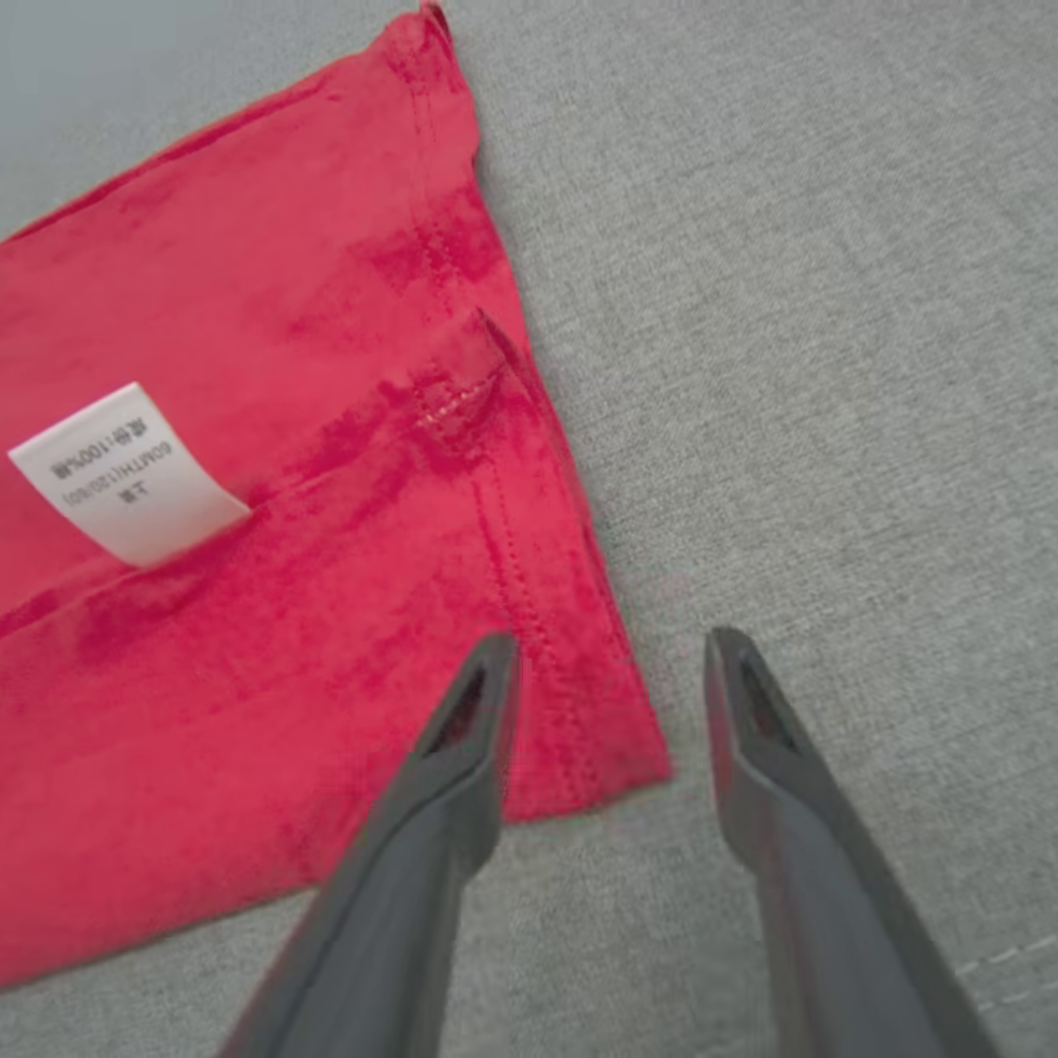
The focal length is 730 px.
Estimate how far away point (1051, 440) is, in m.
0.11
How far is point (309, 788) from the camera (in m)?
0.13
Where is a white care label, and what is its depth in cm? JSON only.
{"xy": [127, 470], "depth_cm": 12.7}
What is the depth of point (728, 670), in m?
0.09
